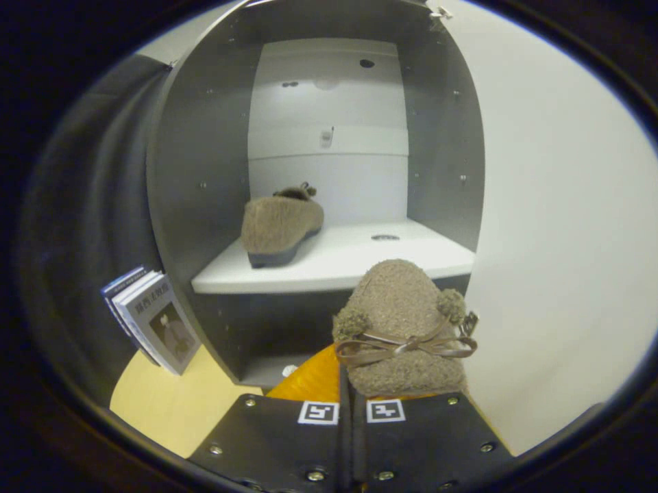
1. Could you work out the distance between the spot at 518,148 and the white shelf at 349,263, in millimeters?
roughly 232 mm
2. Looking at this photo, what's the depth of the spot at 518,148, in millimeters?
roughly 138 mm
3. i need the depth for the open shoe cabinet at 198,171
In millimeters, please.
roughly 221 mm
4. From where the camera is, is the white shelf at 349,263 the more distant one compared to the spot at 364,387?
yes
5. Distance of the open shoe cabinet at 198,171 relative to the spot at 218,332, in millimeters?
roughly 225 mm
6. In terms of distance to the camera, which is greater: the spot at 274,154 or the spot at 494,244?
the spot at 274,154
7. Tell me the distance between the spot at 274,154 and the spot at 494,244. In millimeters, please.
roughly 431 mm
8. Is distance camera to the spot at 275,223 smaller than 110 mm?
no
